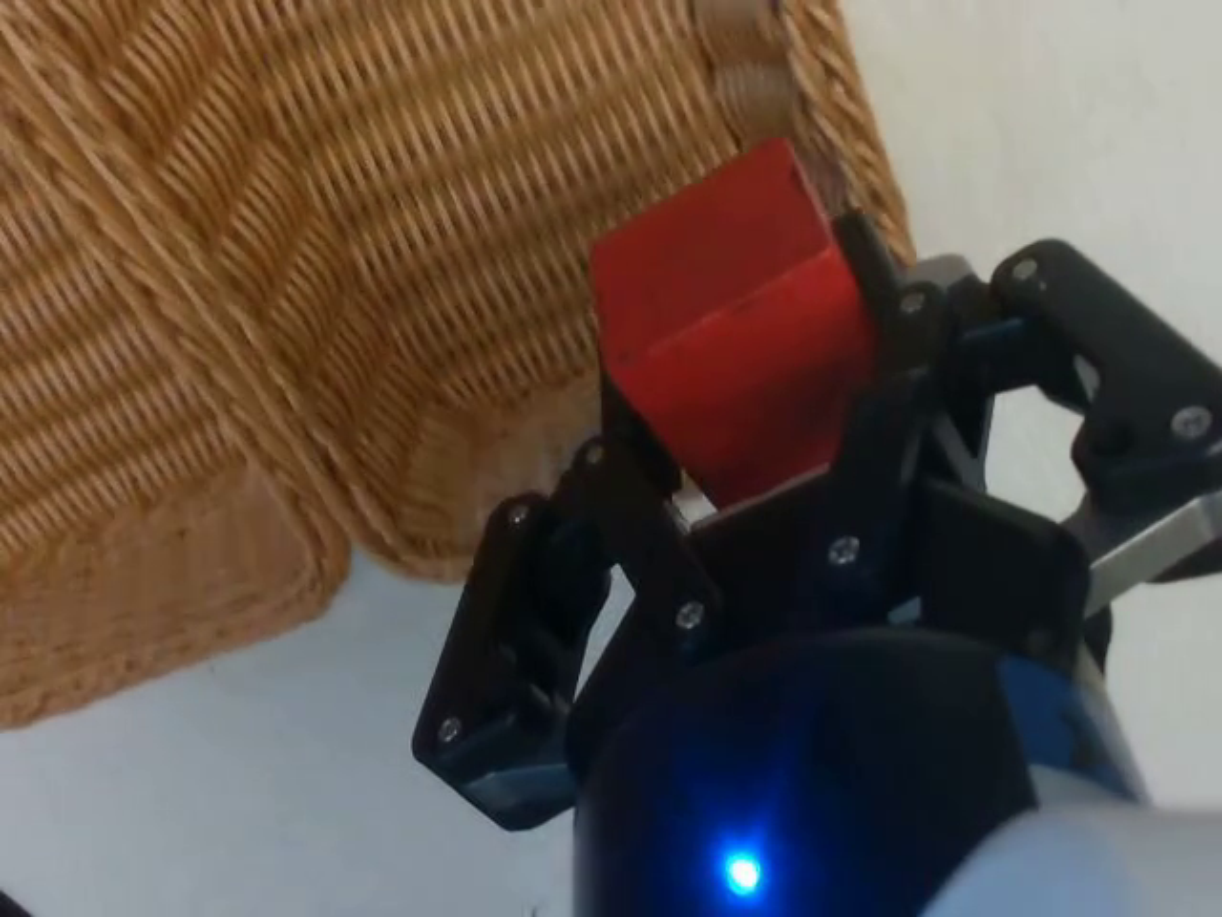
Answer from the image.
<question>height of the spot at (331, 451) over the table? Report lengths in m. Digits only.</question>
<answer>0.057</answer>
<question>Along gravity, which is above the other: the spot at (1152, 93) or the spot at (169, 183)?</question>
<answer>spot at (169, 183)</answer>
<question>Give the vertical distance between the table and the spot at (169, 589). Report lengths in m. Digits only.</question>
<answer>0.036</answer>
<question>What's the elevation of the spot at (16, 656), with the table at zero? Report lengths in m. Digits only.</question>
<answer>0.041</answer>
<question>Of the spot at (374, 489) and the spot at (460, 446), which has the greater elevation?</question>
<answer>spot at (374, 489)</answer>
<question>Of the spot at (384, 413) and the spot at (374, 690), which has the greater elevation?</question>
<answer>spot at (384, 413)</answer>
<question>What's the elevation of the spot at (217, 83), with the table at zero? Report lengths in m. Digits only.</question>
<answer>0.015</answer>
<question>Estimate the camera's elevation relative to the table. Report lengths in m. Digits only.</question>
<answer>0.352</answer>
